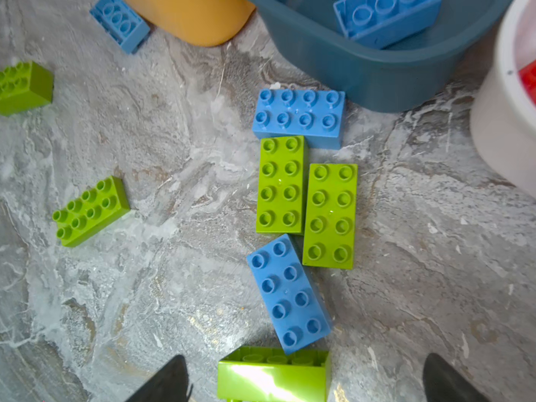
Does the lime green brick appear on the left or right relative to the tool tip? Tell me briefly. I'd say left.
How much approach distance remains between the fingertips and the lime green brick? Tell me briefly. The lime green brick: 28 mm.
